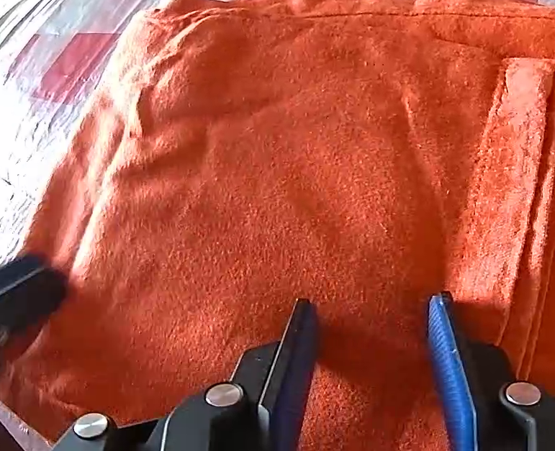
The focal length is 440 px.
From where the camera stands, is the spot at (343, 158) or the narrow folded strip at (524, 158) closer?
The narrow folded strip

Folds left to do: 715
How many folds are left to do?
There are 715 folds left to do.

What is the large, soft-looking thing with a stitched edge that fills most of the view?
It is a piece of orange-red fabric.

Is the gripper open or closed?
The gripper is open, with a gap between its fingers.

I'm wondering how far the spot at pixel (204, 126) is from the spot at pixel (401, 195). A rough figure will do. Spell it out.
Eight centimetres

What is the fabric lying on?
A light surface with a reddish patch

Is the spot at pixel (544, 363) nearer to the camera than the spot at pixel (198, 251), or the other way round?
The spot at pixel (544, 363)

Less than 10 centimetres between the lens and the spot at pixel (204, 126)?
No

